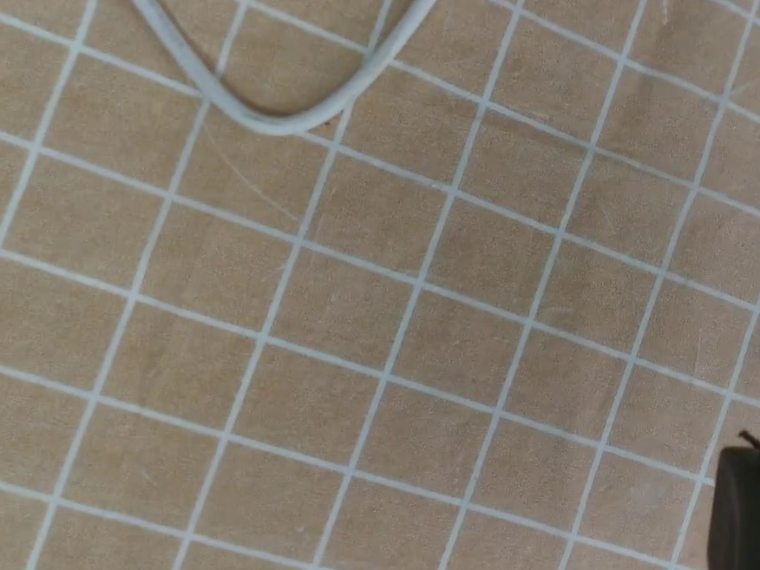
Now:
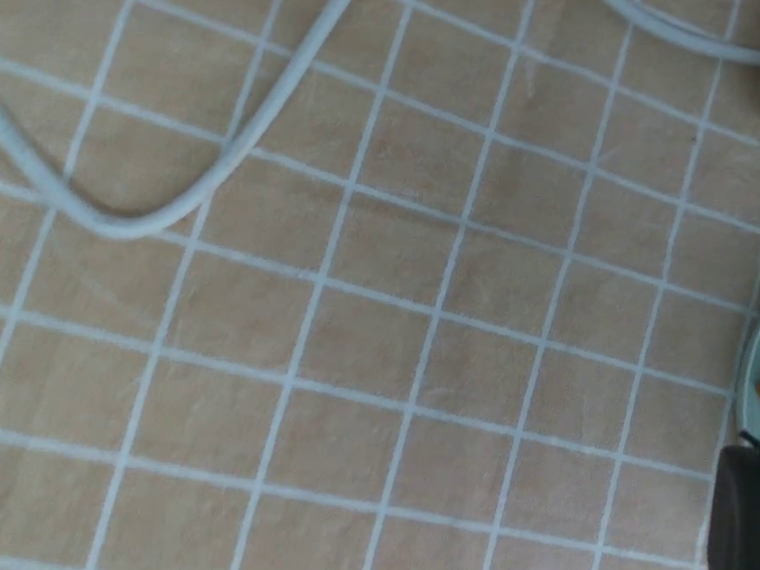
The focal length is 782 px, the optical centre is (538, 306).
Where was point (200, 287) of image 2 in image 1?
[341, 188]
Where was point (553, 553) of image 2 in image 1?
[656, 482]
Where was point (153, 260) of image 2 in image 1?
[298, 159]
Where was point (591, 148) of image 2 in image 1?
[724, 81]
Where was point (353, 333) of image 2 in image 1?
[479, 246]
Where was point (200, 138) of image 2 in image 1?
[344, 46]
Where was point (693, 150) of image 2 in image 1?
out of view
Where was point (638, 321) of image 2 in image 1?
[759, 260]
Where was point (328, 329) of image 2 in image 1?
[456, 239]
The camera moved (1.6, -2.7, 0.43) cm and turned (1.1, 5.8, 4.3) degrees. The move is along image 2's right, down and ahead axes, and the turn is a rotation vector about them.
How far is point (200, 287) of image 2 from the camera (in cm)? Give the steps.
Same point in image 1: (341, 188)
Lens distortion: small
Without the rotation = (341, 188) rotated by (-1.1, -5.8, -4.3) degrees = (247, 218)
Disparity in y = 218 − 287 = -69 px
Pixels from centre = 218 − 306 = -88 px
Depth = (focal length × move down − pixels from centre × move ahead) ÷ disparity = (782 × (-2.7) − (-88) × 0.43) ÷ (-69) = (-2111.4 − (-37.84)) ÷ (-69) = -2073.56 ÷ (-69) = 30.1 cm
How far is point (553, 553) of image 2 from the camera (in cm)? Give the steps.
Same point in image 1: (656, 482)
Lens distortion: small
Without the rotation = (656, 482) rotated by (-1.1, -5.8, -4.3) degrees = (590, 489)
Disparity in y = 489 − 553 = -64 px
Pixels from centre = 489 − 306 = 183 px
Depth = (focal length × move down − pixels from centre × move ahead) ÷ disparity = (782 × (-2.7) − 183 × 0.43) ÷ (-64) = (-2111.4 − 78.69) ÷ (-64) = -2190.09 ÷ (-64) = 34.2 cm
